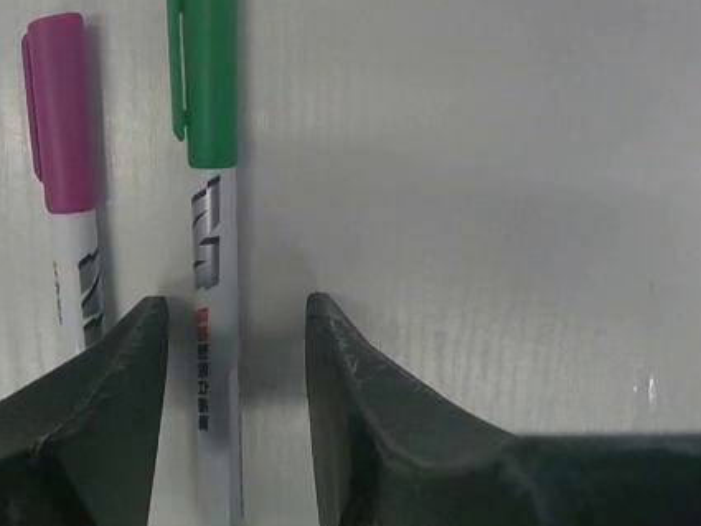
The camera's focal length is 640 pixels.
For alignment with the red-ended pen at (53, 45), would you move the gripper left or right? Left
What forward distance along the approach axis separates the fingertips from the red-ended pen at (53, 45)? 30 millimetres
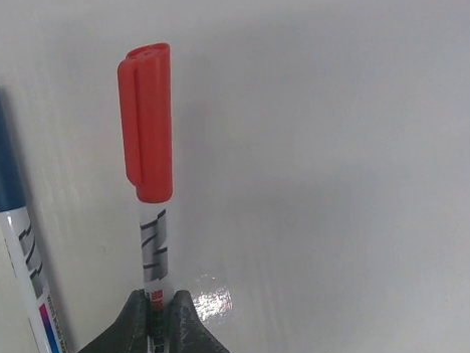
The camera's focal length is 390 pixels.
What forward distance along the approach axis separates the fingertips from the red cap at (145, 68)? 13 millimetres
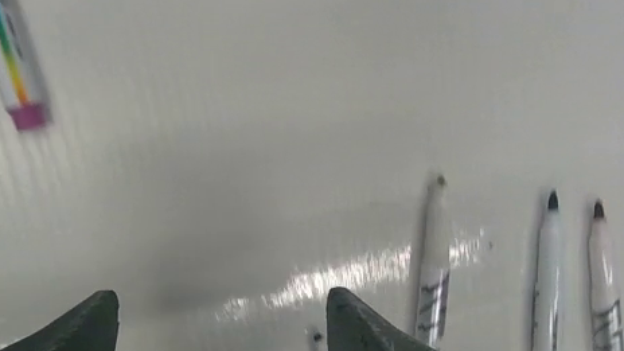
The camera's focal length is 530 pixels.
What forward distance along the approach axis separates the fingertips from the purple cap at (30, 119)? 48 millimetres
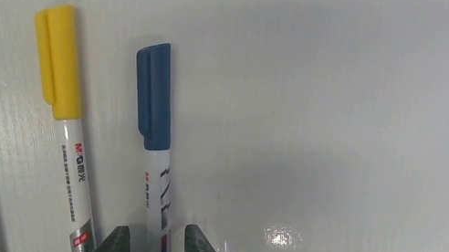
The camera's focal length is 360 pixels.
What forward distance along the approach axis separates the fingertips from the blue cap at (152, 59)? 40 millimetres
